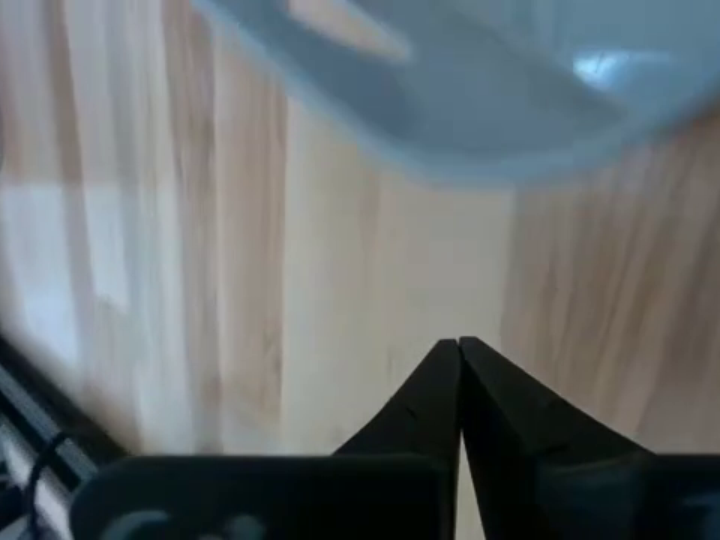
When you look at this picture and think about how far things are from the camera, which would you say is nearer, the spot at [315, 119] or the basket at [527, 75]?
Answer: the basket at [527, 75]
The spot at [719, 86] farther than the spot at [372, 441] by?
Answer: approximately 27 mm
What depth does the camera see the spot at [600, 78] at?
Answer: approximately 102 mm
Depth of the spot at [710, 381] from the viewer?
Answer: approximately 97 mm
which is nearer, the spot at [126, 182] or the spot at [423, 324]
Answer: the spot at [423, 324]
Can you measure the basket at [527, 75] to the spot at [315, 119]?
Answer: approximately 73 mm
